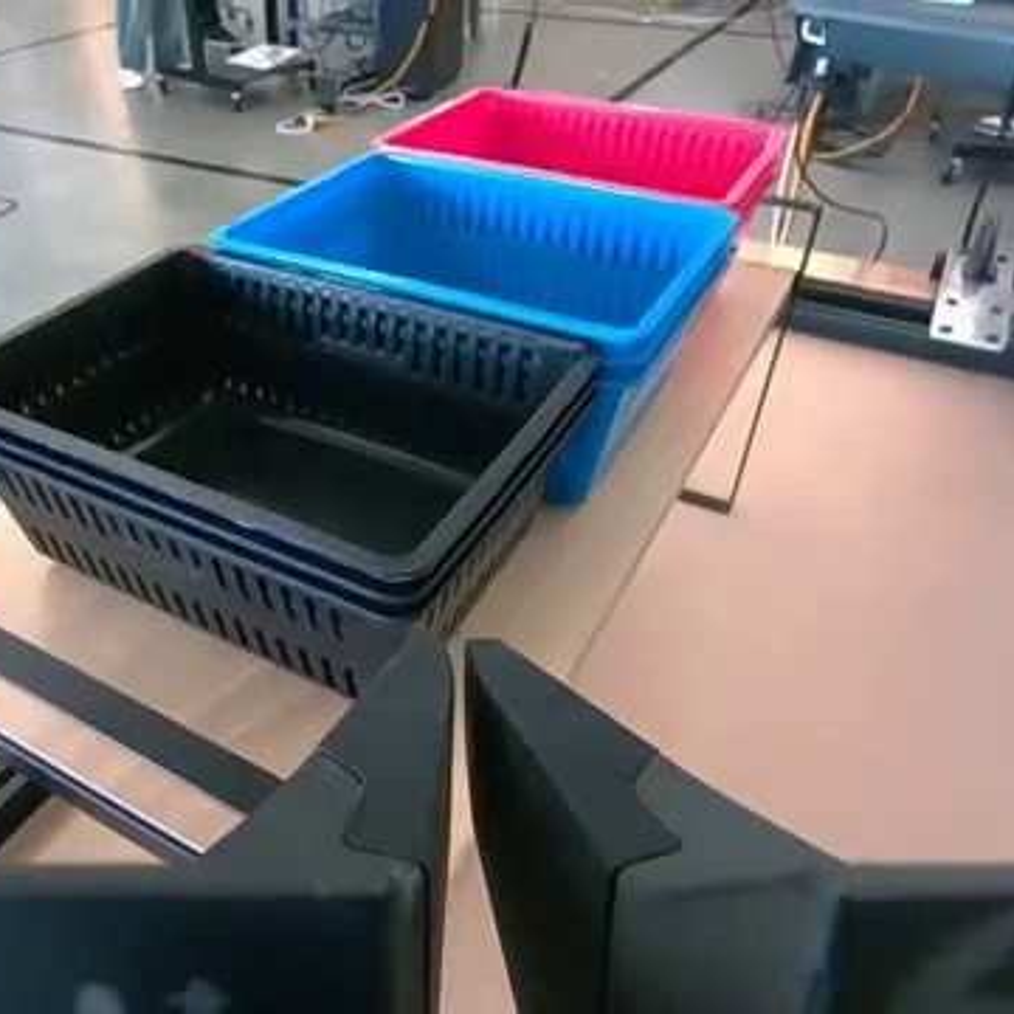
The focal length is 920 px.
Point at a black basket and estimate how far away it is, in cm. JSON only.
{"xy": [263, 437], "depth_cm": 32.9}
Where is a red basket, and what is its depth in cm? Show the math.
Pixel: (688, 156)
Opposite edges: (437, 107), (774, 176)
Size in the image = sqrt((774 - 437)^2 + (176 - 107)^2) = 344 px
True size ≈ 15.9 cm
Distance from the camera = focal length * true size / size in the image = 920 * 15.9 / 344 = 42.5 cm
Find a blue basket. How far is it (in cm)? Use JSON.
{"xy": [581, 263], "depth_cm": 36.1}
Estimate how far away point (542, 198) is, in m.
0.358
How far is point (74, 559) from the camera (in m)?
0.278
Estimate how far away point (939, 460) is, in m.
0.572
